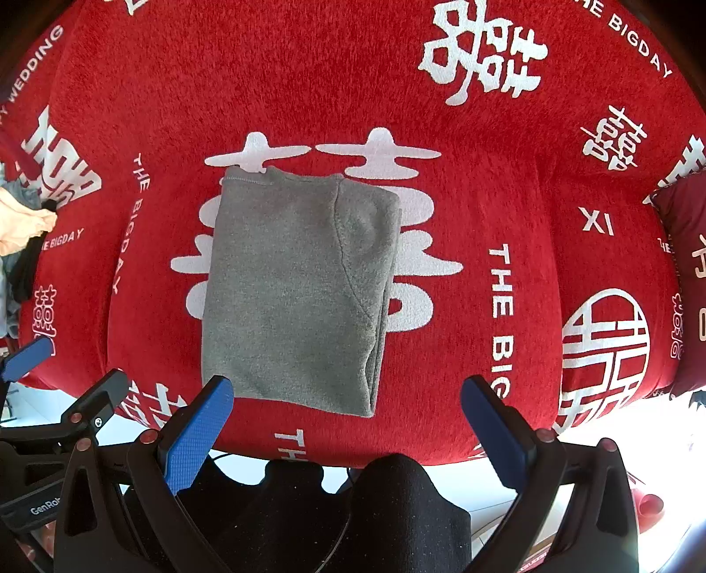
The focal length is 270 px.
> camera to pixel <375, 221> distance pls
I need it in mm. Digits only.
298
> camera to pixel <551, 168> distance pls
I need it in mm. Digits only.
362
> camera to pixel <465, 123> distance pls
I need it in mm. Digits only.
337
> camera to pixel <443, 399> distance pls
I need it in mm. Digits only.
317
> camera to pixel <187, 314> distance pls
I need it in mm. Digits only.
340
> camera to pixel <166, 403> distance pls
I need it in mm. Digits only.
336
